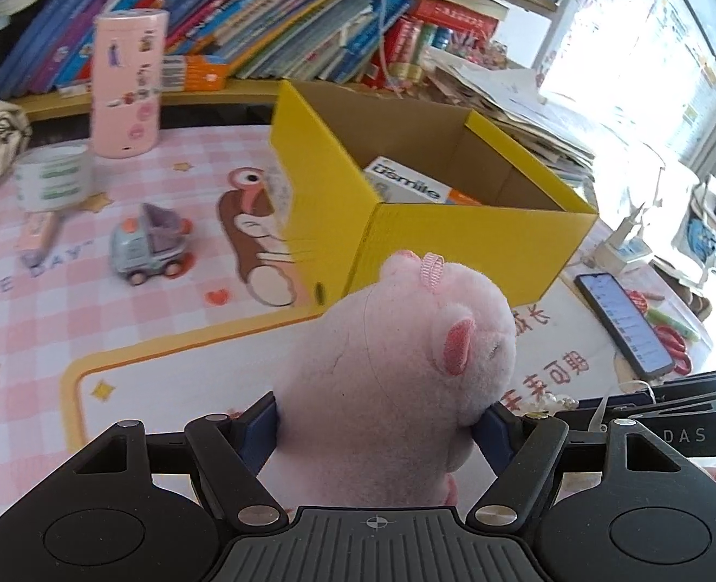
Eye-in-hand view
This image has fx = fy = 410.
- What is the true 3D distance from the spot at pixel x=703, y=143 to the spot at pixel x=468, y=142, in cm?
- About 338.3 centimetres, straight-line.
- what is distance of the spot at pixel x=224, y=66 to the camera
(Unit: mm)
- That's 472 millimetres.
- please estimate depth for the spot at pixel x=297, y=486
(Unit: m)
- Maybe 0.121 metres.
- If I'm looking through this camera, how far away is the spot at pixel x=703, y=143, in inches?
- Somewhere near 88.5 inches.
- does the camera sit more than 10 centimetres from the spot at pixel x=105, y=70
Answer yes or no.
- yes
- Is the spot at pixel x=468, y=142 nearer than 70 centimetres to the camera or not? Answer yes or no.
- yes
